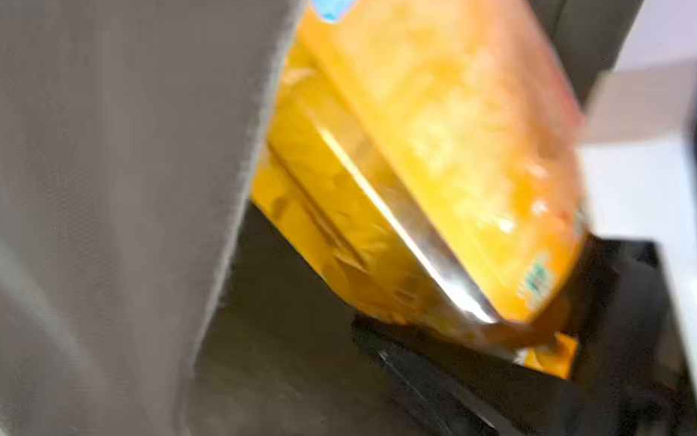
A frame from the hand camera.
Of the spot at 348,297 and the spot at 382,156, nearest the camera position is the spot at 382,156.
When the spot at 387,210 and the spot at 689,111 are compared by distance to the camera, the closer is the spot at 689,111.
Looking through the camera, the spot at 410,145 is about 0.13m away.
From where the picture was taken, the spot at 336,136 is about 0.13m away.
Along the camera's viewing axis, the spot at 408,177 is 0.14m out.
